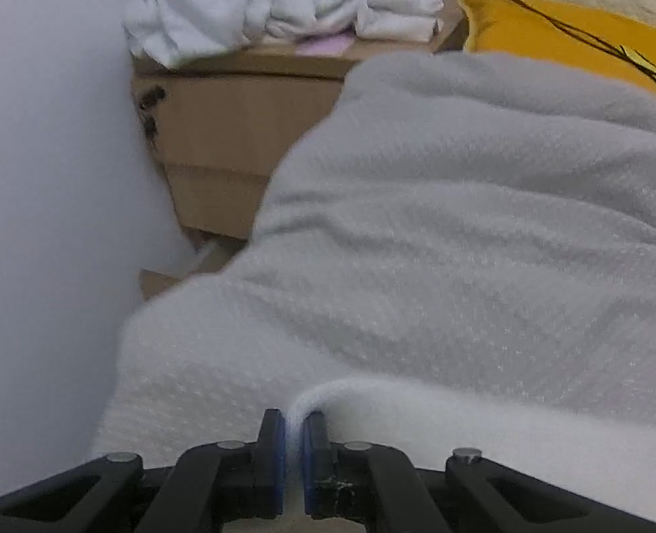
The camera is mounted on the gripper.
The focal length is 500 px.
(1) Of the spot at pixel (200, 293) and the spot at pixel (444, 29), which one is farther from the camera?
Solution: spot at pixel (444, 29)
(2) Tell me how far it is between the spot at pixel (171, 525) and the spot at pixel (200, 293). (in inches) Digits only.
Solution: 7.4
(3) Which is more close to camera, the spot at pixel (36, 167) or the spot at pixel (171, 525)?
Solution: spot at pixel (171, 525)
(4) which is nearer, the spot at pixel (644, 177) or the spot at pixel (73, 66)
Solution: spot at pixel (644, 177)
